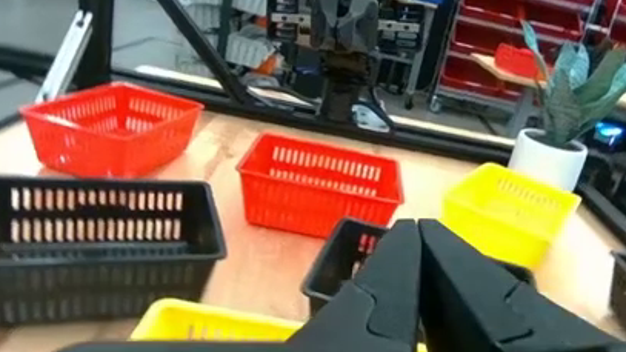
(1) Is the yellow basket seen at (177, 320) sitting left or right of the fingertips?
Solution: Left
(2) Is the black basket seen at (14, 275) less than 200 mm away from the gripper tips or not? True or false?
Solution: False
(3) What's the camera's distance to the yellow basket seen at (177, 320), in millimetres?
Solution: Approximately 254 mm
(4) which way in the cam pic up or down so the jaws face the yellow basket seen at (177, 320)
Solution: Down
